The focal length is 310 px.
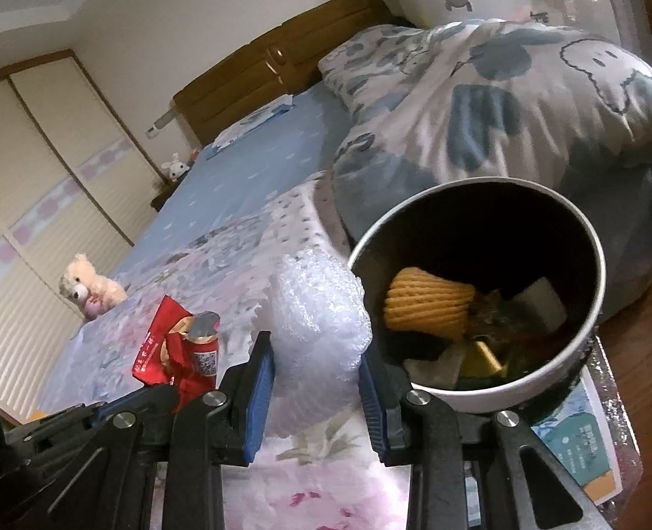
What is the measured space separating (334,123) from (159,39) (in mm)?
1966

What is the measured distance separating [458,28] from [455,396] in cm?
93.3

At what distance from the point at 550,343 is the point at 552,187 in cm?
16.9

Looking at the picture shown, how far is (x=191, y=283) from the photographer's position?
1.448 feet

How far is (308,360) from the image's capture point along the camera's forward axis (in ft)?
0.351

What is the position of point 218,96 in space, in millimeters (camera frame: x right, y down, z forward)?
(-812, -1287, 1992)

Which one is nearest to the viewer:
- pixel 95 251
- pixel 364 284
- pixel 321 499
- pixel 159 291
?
pixel 321 499

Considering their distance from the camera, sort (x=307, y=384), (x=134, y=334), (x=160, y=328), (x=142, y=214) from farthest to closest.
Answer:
(x=142, y=214), (x=134, y=334), (x=160, y=328), (x=307, y=384)

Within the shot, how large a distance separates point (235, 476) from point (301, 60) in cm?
231.7

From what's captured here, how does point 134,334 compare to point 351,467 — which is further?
point 134,334

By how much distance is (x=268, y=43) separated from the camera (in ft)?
5.778

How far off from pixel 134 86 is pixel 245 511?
2.864m

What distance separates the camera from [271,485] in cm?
15.9

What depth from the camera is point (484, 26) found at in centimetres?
50.3

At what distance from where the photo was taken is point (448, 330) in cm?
25.0

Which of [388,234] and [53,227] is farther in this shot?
[53,227]

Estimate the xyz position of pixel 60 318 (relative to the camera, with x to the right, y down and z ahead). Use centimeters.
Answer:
(-146.6, 30.7, 121.4)

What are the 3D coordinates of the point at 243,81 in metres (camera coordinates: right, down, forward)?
(-0.601, -1.362, 1.927)

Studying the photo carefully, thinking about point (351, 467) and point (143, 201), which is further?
point (143, 201)

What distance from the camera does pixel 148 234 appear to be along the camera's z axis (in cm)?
122.6

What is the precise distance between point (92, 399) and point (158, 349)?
381mm

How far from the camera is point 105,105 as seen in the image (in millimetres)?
1909

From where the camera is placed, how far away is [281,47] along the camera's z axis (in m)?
1.783
